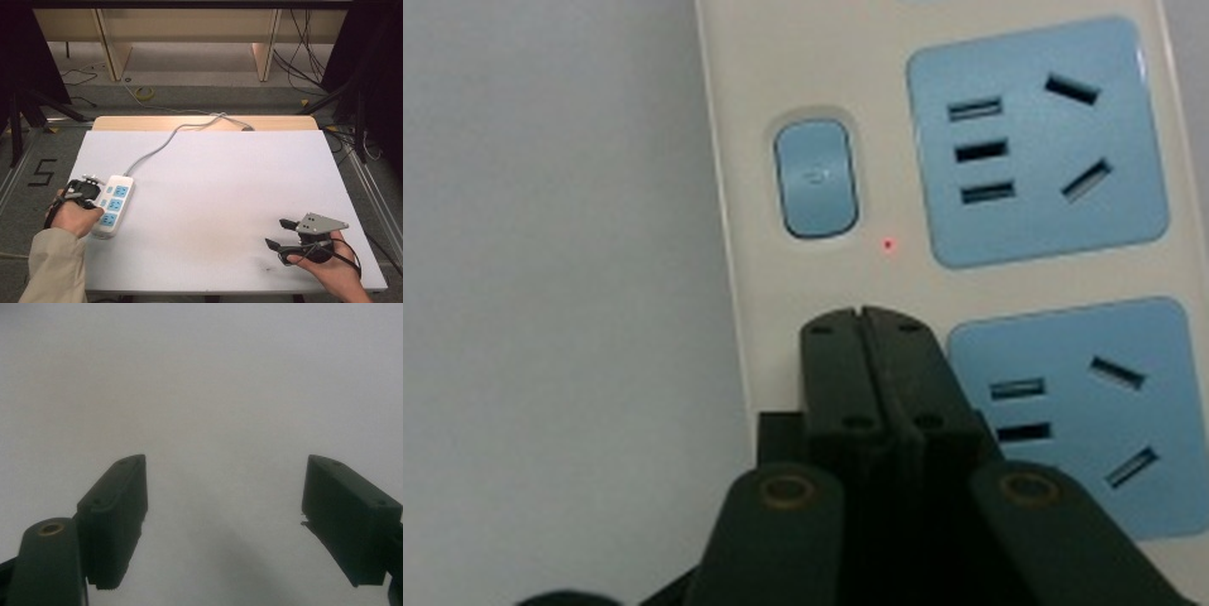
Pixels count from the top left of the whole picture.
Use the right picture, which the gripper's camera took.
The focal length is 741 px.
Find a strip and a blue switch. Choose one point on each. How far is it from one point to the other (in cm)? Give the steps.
Strip: at (1030, 151), depth ≈ 10.9 cm
Blue switch: at (816, 178), depth ≈ 11.3 cm
Difference across the image ≈ 3.2 cm
Depth difference = 11.3 - 10.9 = 0.4 cm
Distance = √(difference across the image² + depth difference²) = √(3.2² + 0.4²) = 3.2 cm
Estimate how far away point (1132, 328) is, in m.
0.11
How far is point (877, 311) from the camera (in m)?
0.11
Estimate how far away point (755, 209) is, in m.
0.11
